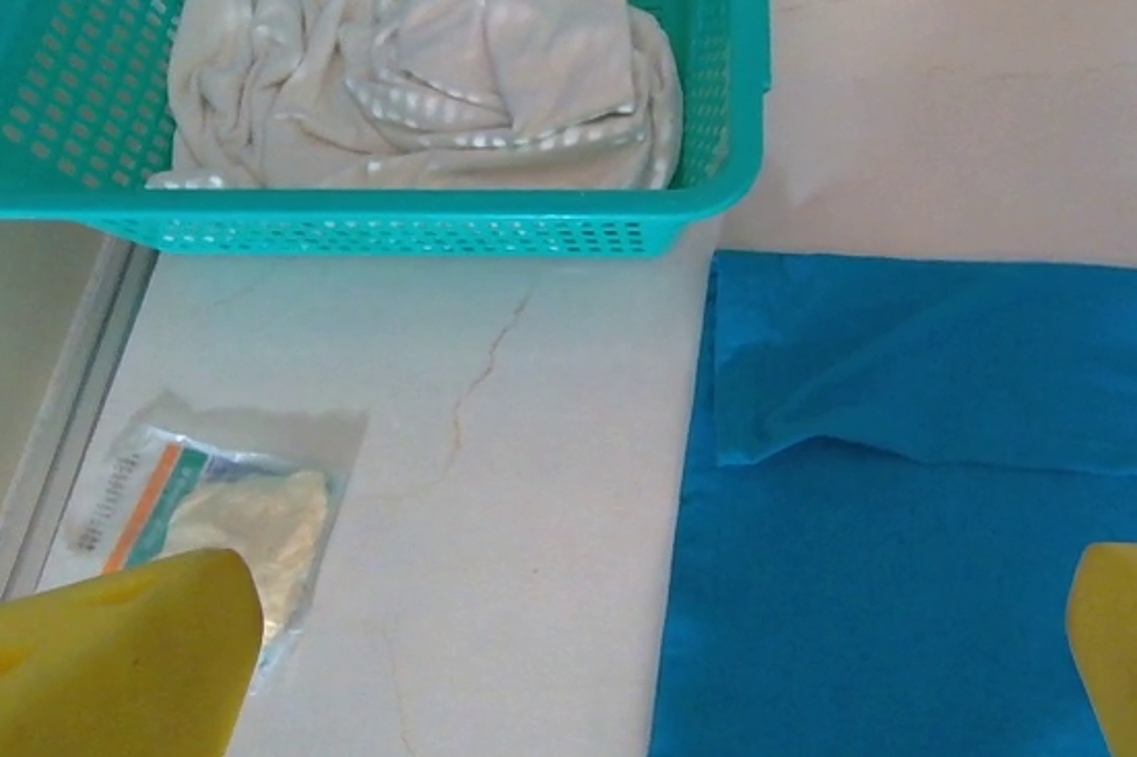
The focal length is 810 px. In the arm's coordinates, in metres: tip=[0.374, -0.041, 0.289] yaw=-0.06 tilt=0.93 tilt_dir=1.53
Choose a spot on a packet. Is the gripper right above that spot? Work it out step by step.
Packet: pixel (203, 506)
Where the gripper would land: (679, 676)
Error right in the image ~ -0.216 m
Error up in the image ~ 0.072 m
Image right, in the arm's axes = (cos(yaw), sin(yaw)) = (cos(-0.06), sin(-0.06)) = (0.998, -0.060)
Image up, in the arm's axes = (-sin(yaw), cos(yaw)) = (0.060, 0.998)
Move = error right * image right + error up * image up = -0.216 * (0.998, -0.060) + 0.072 * (0.060, 0.998) = (-0.211, 0.085) m
Target = tip + move = (0.374, -0.041) + (-0.211, 0.085) = (0.163, 0.044) m
Length of the move = sqrt((-0.211)**2 + 0.085**2) = 0.227 m
Lined up (within 0.02 m)? 0.227 >= 0.02, so no
